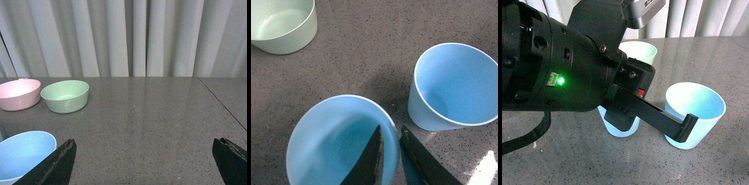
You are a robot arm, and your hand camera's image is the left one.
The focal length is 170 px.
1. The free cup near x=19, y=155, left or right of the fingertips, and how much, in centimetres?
It comes to 15.6 centimetres left.
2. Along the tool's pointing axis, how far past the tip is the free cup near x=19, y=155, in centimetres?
Roughly 9.0 centimetres.
